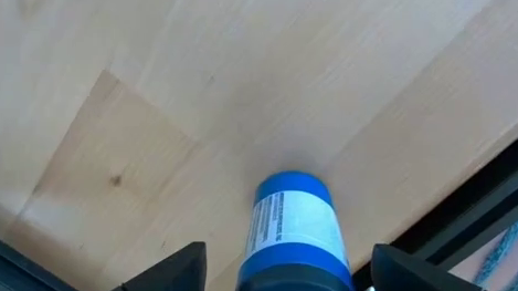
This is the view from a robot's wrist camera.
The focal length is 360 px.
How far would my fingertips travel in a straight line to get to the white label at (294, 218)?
~1.3 cm
